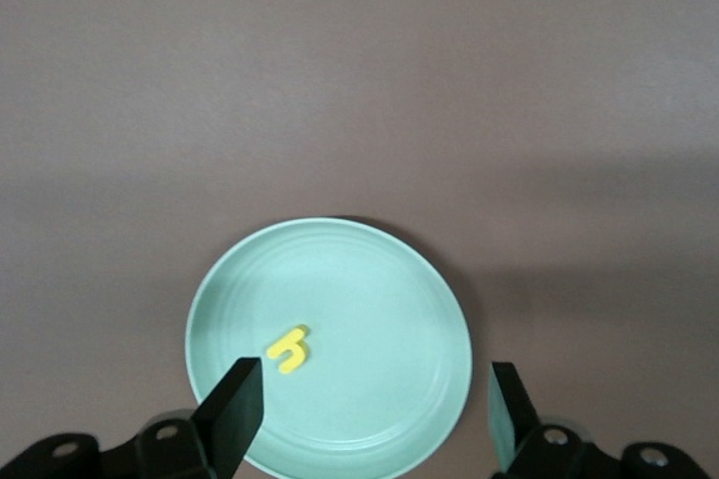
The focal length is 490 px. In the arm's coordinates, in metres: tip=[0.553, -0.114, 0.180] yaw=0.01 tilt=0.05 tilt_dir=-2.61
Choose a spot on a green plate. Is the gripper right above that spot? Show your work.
Green plate: pixel (372, 399)
Where the gripper would land: (403, 269)
Error right in the picture ≈ -0.025 m
Error up in the picture ≈ -0.100 m
Picture right, in the arm's axes = (cos(yaw), sin(yaw)) = (cos(0.01), sin(0.01)) = (1.000, 0.010)
Picture up, in the arm's axes = (-sin(yaw), cos(yaw)) = (-0.010, 1.000)
Move = error right × picture right + error up × picture up = -0.025 × (1.000, 0.010) + (-0.100) × (-0.010, 1.000) = (-0.024, -0.100) m
Target = tip + move = (0.553, -0.114) + (-0.024, -0.100) = (0.529, -0.214) m
Distance to move = √((-0.024)² + (-0.100)²) = 0.103 m
Lined up (within 0.02 m)? 0.103 ≥ 0.02, so no
